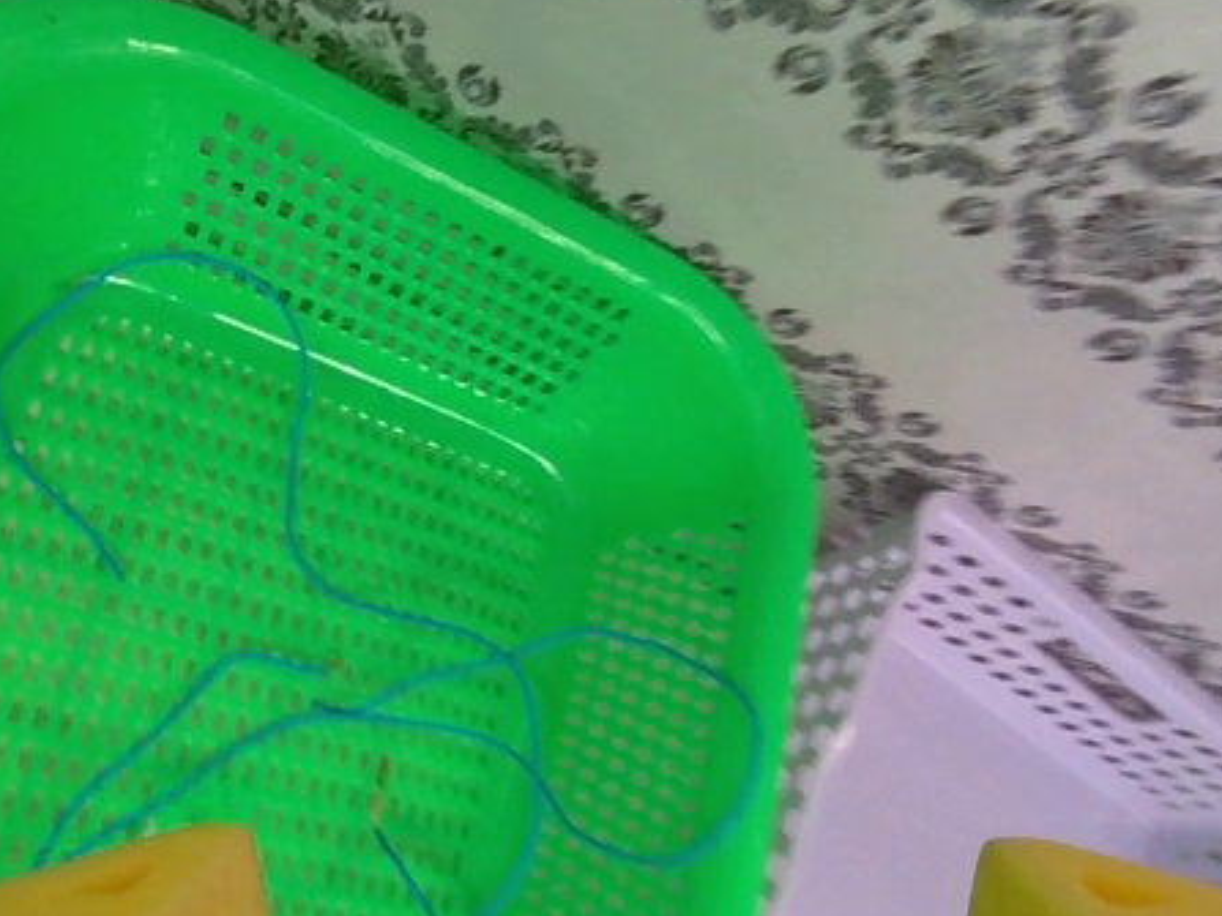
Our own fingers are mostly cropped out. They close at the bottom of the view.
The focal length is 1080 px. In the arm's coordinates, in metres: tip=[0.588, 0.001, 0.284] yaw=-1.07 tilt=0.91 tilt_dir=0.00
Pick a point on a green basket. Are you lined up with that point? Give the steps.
Green basket: pixel (559, 436)
Going straight down, the gripper lands at: (143, 845)
Offset right in the image ~ 0.115 m
Offset up in the image ~ 0.139 m
Image right, in the arm's axes = (cos(yaw), sin(yaw)) = (cos(-1.07), sin(-1.07)) = (0.480, -0.877)
Image up, in the arm's axes = (-sin(yaw), cos(yaw)) = (0.877, 0.480)
Move = offset right * image right + offset up * image up = 0.115 * (0.480, -0.877) + 0.139 * (0.877, 0.480) = (0.177, -0.034) m
Target = tip + move = (0.588, 0.001) + (0.177, -0.034) = (0.765, -0.033) m
Length of the move = sqrt(0.177**2 + (-0.034)**2) = 0.180 m
Lined up (within 0.02 m)? 0.180 >= 0.02, so no
